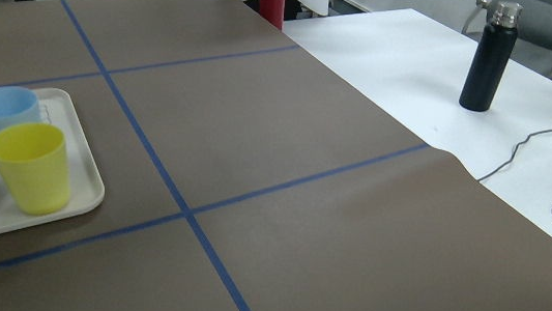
Longest visible extent of the cup located at [38, 190]? (Unit: mm) Answer: 103
